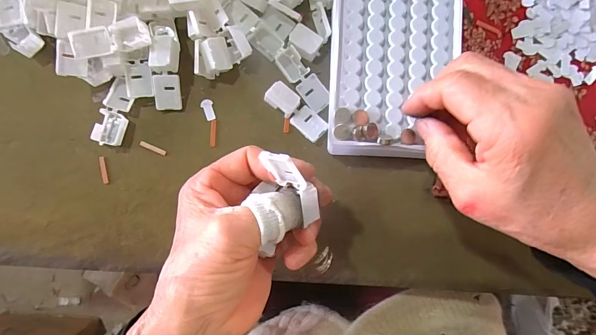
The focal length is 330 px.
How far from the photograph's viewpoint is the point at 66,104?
0.882 ft

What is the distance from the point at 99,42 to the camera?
24.9 centimetres

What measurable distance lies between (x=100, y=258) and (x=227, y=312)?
0.14m

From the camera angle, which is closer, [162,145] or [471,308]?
[162,145]

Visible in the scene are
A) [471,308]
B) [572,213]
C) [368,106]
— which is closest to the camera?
[572,213]

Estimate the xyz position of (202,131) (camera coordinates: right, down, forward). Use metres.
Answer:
(-0.077, -0.029, 0.267)

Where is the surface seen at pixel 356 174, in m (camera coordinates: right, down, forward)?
(0.047, 0.005, 0.267)

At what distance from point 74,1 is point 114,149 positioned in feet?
0.37

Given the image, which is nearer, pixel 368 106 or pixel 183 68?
pixel 368 106

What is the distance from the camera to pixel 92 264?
252 mm

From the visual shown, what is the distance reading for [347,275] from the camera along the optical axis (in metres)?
0.26

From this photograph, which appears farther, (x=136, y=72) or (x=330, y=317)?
(x=330, y=317)

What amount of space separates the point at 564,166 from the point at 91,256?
0.30 meters

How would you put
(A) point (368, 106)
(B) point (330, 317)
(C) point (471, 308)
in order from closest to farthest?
(A) point (368, 106) < (B) point (330, 317) < (C) point (471, 308)

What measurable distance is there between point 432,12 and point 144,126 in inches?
9.39

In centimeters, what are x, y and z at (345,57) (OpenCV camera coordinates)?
(3.5, -8.0, 24.2)

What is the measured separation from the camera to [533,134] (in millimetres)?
144

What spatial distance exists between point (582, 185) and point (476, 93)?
0.206ft

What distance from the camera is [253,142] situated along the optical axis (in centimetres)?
26.6

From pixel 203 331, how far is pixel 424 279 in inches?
6.95

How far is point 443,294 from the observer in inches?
12.79

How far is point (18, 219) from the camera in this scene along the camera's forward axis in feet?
0.84

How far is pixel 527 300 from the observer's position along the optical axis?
1.827 feet
